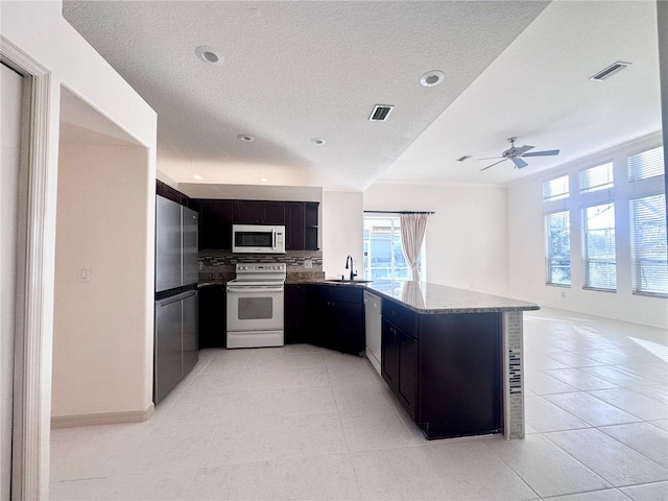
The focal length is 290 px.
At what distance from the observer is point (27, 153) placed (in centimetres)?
116

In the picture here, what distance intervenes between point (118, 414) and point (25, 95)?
202cm

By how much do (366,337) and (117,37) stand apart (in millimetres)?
3257

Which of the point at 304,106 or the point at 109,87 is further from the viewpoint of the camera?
the point at 304,106

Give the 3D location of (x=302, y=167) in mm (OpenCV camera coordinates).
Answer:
(-466, -1216, 4180)

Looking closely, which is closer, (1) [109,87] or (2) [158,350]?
(1) [109,87]

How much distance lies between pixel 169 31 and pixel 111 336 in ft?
6.56

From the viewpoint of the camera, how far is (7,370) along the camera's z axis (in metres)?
1.11

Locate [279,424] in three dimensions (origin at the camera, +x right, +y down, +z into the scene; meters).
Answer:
(-0.39, 1.23, 2.02)

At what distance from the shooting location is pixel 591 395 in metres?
2.42

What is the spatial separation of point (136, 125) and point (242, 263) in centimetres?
256

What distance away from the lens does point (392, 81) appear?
2059 mm

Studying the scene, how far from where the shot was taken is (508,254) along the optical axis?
24.1 feet

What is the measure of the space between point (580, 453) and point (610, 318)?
493 centimetres

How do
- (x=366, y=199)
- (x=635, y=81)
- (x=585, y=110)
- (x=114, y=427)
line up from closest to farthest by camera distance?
(x=114, y=427), (x=635, y=81), (x=585, y=110), (x=366, y=199)

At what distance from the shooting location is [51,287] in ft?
4.10

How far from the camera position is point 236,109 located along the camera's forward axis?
8.23ft

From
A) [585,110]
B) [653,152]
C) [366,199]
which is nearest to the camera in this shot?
[585,110]

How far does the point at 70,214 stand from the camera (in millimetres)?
1976

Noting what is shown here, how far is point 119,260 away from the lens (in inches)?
79.7

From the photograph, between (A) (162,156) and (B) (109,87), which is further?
(A) (162,156)

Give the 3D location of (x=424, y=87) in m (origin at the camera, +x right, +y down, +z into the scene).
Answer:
(0.67, -1.22, 2.12)

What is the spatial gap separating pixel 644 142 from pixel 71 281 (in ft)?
24.8
